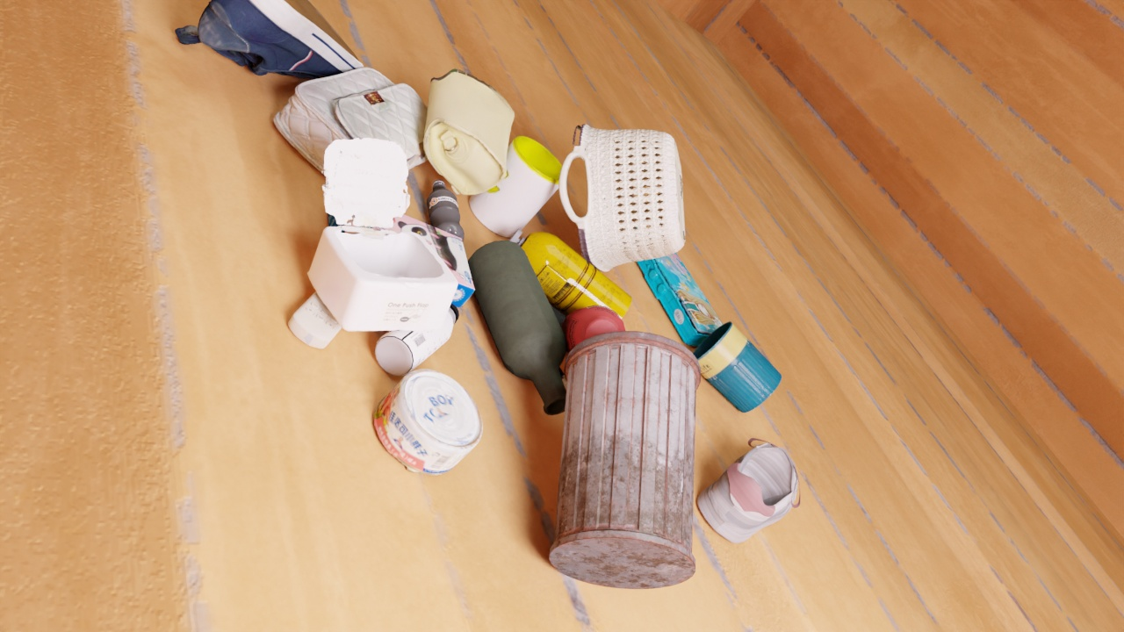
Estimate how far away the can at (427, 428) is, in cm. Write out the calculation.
Opposite edges: (393, 388), (464, 458)
Real size ≈ 8.5 cm
Apparent size = sqrt((464 - 393)^2 + (458 - 388)^2) = 100 px
Focal length ≈ 810 px
Distance from the camera = focal length * real size / apparent size = 810 * 8.5 / 100 = 68.8 cm
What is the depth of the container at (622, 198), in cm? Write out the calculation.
Opposite edges: (606, 129), (606, 271)
Real size ≈ 19.2 cm
Apparent size = 271 - 129 = 142 px
Distance from the camera = focal length * real size / apparent size = 810 * 19.2 / 142 = 109.5 cm
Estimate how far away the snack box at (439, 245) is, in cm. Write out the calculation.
Opposite edges: (395, 217), (463, 305)
Real size ≈ 11.6 cm
Apparent size = sqrt((463 - 395)^2 + (305 - 217)^2) = 111 px
Distance from the camera = focal length * real size / apparent size = 810 * 11.6 / 111 = 84.6 cm
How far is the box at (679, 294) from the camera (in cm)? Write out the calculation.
Opposite edges: (642, 260), (698, 346)
Real size ≈ 15.9 cm
Apparent size = sqrt((698 - 642)^2 + (346 - 260)^2) = 103 px
Distance from the camera = focal length * real size / apparent size = 810 * 15.9 / 103 = 125.0 cm
